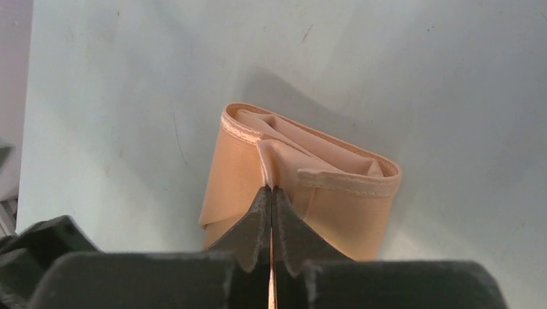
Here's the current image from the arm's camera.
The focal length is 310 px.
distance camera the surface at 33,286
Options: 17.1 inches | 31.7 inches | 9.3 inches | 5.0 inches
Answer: 5.0 inches
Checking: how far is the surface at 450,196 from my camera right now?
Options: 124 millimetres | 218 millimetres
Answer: 124 millimetres
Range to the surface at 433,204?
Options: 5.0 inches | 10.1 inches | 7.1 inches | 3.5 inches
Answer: 5.0 inches
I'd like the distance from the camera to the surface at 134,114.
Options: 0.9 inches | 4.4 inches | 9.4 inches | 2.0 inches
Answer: 9.4 inches
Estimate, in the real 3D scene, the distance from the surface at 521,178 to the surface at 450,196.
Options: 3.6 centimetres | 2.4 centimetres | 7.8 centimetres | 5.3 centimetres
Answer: 2.4 centimetres
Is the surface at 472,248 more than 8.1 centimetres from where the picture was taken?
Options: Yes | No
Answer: Yes
